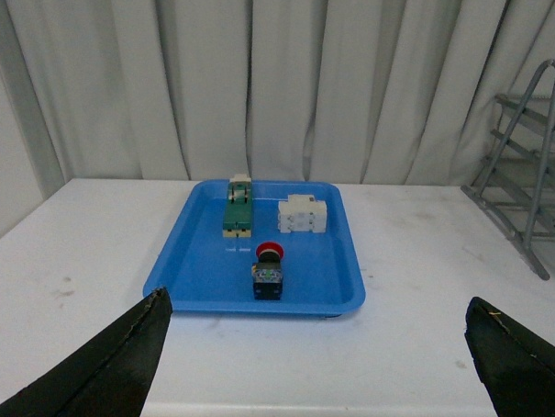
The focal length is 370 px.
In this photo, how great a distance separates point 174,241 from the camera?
51.3cm

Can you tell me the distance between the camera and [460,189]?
73.2 cm

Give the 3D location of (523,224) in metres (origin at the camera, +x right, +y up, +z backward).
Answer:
(0.411, -0.027, -0.603)

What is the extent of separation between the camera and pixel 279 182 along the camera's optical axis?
0.695 m

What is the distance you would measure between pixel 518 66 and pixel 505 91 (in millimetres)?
42

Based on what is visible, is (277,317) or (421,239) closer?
(277,317)

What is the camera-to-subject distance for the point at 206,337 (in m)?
0.409

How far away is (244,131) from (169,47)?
192mm

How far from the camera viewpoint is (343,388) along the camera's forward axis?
0.355 meters

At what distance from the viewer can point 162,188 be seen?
72.6 centimetres

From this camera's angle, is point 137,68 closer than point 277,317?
No

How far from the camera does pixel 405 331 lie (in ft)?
1.375

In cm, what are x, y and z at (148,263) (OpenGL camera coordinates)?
(-18.5, -7.8, -52.1)

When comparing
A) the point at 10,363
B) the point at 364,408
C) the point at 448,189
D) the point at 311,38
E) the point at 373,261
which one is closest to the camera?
the point at 364,408

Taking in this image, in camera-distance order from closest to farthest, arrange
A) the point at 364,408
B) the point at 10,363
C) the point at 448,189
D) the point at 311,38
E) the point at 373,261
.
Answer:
1. the point at 364,408
2. the point at 10,363
3. the point at 373,261
4. the point at 311,38
5. the point at 448,189

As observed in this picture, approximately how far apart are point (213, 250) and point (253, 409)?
0.845 ft

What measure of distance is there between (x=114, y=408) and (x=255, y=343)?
13.64 inches

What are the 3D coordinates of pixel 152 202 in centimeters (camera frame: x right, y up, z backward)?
(-23.0, 1.1, -67.7)

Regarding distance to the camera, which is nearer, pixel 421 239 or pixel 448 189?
pixel 421 239

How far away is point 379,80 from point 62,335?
606mm

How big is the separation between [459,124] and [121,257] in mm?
617

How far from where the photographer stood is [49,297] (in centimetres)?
46.3

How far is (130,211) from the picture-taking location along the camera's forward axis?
2.120 feet
